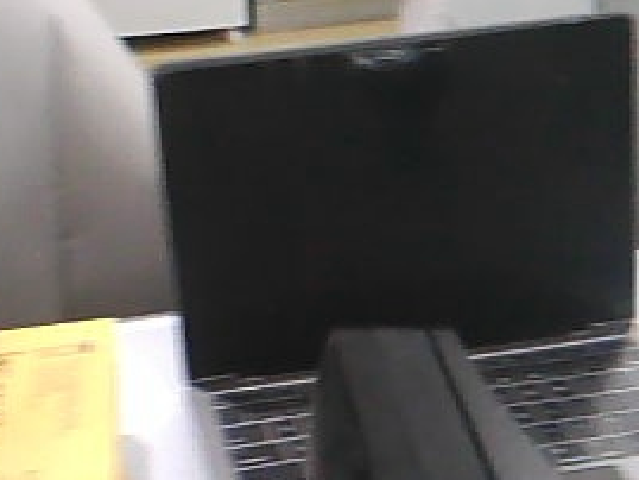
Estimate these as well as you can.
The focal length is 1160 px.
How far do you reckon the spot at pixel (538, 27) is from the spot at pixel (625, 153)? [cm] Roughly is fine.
10 centimeters

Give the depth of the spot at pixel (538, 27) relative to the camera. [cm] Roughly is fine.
Its depth is about 72 centimeters.

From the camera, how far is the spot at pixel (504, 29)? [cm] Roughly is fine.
Roughly 71 centimeters.

